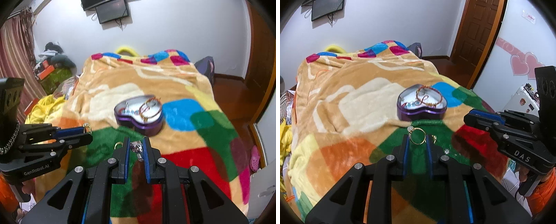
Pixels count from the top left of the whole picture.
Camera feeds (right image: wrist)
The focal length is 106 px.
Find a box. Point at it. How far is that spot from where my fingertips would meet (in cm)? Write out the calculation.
Where the fingertips would meet: at (418, 138), depth ~ 13.1 cm
Box: at (421, 107), depth ~ 19.3 cm
Ahead = object depth - fingertip depth = 19.3 - 13.1 = 6.2 cm
Right of the fingertips ~ 0.6 cm
Down from the fingertips ~ -4.2 cm
Distance = sqrt(ahead**2 + right**2 + down**2) = sqrt(6.2**2 + 0.6**2 + (-4.2)**2) = 7.5 cm
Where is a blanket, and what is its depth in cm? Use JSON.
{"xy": [357, 96], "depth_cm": 23.6}
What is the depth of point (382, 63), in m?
0.341
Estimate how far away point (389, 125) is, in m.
0.191
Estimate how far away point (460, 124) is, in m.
0.208
